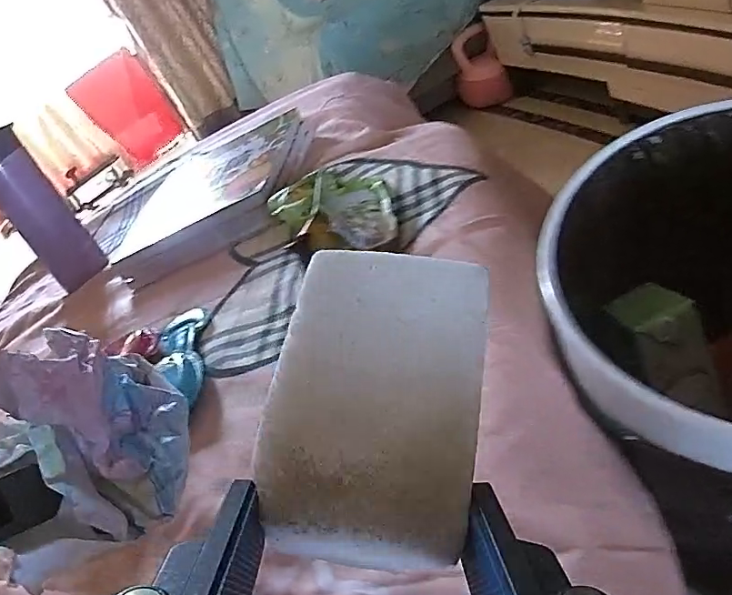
(1) Does the gap between the lens and the point at [260, 273] exceed 70 centimetres? (Y/N)
Solution: N
(2) Depth check: which is nearer the camera, the point at [116, 344] or the point at [141, 12]?
Solution: point at [116, 344]
(3) What's the difference between how far the point at [546, 109] is and how far the point at [416, 409] is from the camera, in centimeters? Roughly is fine. Leave out the unit.
Solution: 131
